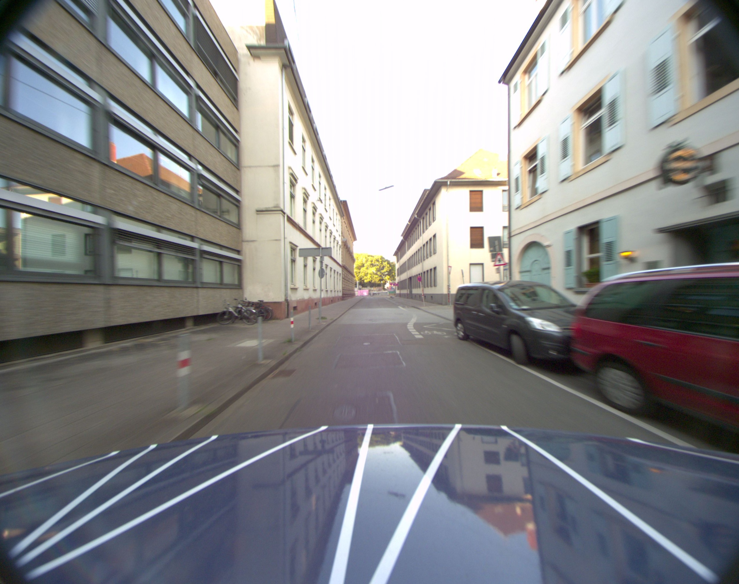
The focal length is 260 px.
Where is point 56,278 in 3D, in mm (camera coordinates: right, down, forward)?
(-6900, -366, 5702)

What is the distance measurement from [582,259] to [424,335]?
566 centimetres

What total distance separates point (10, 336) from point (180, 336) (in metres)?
4.38

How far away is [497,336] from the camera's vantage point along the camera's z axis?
232 inches

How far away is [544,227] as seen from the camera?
32.8 feet

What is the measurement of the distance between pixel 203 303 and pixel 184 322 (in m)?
0.97

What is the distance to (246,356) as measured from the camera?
6660 mm

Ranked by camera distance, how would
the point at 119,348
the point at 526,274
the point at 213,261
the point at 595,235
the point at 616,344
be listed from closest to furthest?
the point at 616,344
the point at 119,348
the point at 595,235
the point at 213,261
the point at 526,274

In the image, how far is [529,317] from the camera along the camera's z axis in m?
5.36

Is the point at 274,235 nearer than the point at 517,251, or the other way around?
the point at 517,251

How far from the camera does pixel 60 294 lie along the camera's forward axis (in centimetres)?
562

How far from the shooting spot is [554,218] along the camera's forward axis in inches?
372

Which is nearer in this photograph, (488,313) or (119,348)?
(488,313)

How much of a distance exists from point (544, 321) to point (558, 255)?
570cm

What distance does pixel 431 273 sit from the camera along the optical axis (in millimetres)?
29946

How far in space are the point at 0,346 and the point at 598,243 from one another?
14648 mm

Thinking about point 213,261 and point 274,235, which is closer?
point 213,261

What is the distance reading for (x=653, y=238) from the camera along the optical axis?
6185 millimetres

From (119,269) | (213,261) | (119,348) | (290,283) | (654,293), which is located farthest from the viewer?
(119,269)

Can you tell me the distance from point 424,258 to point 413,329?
23641 millimetres

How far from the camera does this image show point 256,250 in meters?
13.6

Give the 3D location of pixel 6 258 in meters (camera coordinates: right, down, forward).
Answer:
(-6.72, -0.68, 4.79)

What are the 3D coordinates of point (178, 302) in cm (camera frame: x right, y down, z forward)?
(-671, 25, 905)
